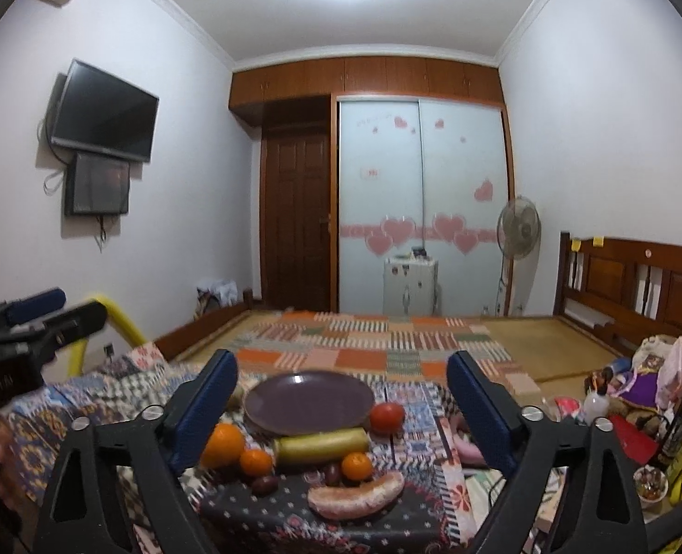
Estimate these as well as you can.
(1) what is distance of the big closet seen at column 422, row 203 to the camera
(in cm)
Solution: 219.2
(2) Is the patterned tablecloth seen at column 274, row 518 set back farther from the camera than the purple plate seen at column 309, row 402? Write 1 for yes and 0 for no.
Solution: 0
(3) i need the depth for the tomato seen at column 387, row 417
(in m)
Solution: 0.330
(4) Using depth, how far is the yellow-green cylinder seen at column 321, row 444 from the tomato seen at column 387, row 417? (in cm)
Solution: 9.5
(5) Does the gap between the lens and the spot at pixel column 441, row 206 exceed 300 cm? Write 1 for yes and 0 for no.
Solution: 0
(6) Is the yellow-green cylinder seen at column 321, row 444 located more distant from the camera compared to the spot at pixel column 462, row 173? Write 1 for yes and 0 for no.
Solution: 0
